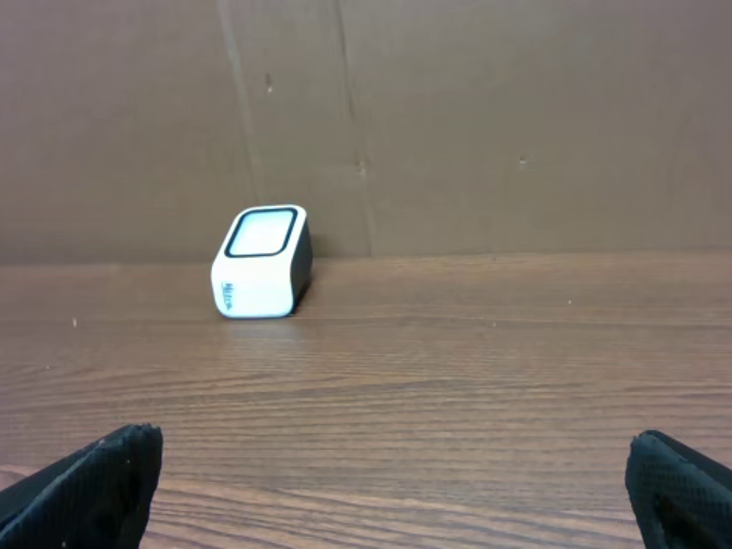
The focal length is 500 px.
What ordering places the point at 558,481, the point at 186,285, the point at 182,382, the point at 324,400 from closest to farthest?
1. the point at 558,481
2. the point at 324,400
3. the point at 182,382
4. the point at 186,285

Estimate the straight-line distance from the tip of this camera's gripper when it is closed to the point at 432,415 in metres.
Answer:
0.29

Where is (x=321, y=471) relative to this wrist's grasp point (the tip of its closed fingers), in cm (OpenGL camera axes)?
(-3.5, -10.0, -24.4)

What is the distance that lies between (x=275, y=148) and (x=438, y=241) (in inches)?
9.48

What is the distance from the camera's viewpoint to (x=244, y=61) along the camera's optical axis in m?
0.60

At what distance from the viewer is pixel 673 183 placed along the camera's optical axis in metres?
0.54

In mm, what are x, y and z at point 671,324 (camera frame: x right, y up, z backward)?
(279, -45, -434)

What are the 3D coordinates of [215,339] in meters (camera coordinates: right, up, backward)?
(-0.155, -0.067, -0.523)

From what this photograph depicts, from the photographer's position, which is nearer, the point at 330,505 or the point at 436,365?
the point at 330,505

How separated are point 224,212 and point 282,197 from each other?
94 mm

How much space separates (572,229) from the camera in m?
0.59

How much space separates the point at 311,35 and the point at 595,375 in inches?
18.32

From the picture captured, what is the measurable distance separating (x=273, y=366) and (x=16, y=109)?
0.58 meters

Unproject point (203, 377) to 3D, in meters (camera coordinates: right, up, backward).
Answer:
(-0.148, -0.094, -0.462)

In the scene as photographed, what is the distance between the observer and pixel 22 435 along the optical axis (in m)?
0.42

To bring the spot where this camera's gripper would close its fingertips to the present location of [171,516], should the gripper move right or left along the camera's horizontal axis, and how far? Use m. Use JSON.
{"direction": "left", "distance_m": 0.130}

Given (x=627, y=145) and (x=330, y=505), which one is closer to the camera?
(x=330, y=505)

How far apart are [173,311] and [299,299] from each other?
15.1cm

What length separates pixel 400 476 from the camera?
0.33m

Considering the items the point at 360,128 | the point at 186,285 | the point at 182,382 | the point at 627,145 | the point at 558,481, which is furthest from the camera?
the point at 186,285

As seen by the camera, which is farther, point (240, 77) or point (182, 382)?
point (240, 77)

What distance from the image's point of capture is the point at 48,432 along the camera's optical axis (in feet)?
1.38

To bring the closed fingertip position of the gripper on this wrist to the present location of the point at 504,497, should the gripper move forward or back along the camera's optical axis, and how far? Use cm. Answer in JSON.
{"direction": "forward", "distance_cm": 20.4}

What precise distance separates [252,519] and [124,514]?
0.832ft

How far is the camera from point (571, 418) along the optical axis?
13.72 inches

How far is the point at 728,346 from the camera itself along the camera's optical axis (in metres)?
0.39

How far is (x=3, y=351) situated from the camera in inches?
21.96
